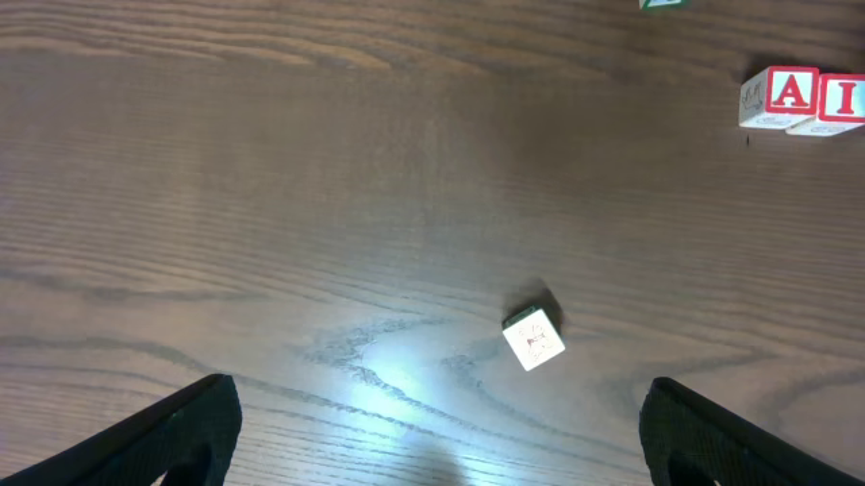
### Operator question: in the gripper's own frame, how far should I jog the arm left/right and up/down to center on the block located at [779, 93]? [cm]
right 21.3 centimetres, then up 3.7 centimetres

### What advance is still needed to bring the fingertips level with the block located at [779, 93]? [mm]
approximately 213 millimetres

